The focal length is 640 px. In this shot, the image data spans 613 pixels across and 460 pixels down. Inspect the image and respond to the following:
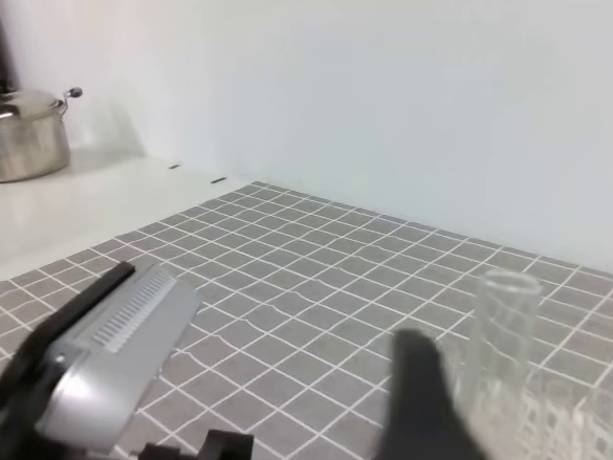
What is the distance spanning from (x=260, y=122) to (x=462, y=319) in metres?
0.515

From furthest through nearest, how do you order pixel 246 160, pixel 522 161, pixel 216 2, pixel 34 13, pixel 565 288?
pixel 34 13, pixel 246 160, pixel 216 2, pixel 522 161, pixel 565 288

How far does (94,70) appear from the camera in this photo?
1.306 metres

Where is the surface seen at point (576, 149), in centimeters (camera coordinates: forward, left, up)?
(70.1, -29.1, 8.7)

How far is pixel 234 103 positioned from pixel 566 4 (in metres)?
0.549

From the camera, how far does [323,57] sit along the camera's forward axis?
892mm

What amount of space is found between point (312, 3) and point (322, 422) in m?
0.583

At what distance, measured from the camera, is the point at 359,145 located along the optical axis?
2.963ft

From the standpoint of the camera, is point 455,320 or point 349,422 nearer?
point 349,422

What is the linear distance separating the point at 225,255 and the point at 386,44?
1.105 ft

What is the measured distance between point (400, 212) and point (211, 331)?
1.177ft

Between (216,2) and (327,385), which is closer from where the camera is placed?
(327,385)

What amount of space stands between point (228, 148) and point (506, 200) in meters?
0.508

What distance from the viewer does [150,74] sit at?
1.181 meters

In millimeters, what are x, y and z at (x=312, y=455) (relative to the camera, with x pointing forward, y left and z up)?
(484, -5, -171)

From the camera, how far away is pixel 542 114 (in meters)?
0.712

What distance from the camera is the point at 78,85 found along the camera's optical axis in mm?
1374

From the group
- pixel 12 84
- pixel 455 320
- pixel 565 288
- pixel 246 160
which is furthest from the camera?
pixel 12 84

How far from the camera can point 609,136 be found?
0.673 metres

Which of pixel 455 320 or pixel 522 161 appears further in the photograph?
pixel 522 161

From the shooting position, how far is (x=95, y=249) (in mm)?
859

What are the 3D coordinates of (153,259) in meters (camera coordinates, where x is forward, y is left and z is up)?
(0.824, 0.199, -0.038)

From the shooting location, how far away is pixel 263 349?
618mm
